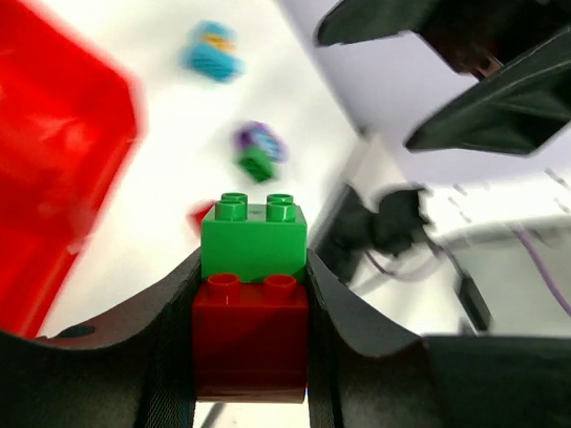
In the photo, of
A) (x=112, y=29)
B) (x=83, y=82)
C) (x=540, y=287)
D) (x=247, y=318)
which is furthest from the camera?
(x=540, y=287)

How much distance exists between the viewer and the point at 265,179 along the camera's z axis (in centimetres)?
53.8

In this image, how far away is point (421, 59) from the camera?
71.5 centimetres

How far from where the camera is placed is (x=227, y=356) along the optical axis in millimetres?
108

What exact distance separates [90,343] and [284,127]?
580 mm

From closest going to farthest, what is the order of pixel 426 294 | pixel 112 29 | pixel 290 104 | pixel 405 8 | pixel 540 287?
pixel 405 8 → pixel 112 29 → pixel 290 104 → pixel 426 294 → pixel 540 287

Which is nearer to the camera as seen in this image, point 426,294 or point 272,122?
point 272,122

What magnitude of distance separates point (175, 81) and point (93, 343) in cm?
46.4

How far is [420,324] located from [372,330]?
776 millimetres

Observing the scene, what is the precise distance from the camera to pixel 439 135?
163 mm

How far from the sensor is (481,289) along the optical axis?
108.5 cm

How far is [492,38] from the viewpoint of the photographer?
0.197 meters

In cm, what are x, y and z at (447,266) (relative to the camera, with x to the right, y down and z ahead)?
(37.5, 12.2, 96.4)

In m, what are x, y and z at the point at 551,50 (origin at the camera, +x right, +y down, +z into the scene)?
(0.098, -0.060, 0.152)

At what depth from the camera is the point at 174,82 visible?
48.1 cm

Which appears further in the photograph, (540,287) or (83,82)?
(540,287)

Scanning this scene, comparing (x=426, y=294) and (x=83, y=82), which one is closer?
(x=83, y=82)

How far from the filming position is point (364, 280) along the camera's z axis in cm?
68.5

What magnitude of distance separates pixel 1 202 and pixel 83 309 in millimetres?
110

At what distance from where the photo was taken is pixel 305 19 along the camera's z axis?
733mm

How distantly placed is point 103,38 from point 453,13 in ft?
1.183

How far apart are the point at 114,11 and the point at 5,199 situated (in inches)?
10.55

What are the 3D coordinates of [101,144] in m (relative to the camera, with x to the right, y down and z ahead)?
(-0.171, -0.065, 0.372)
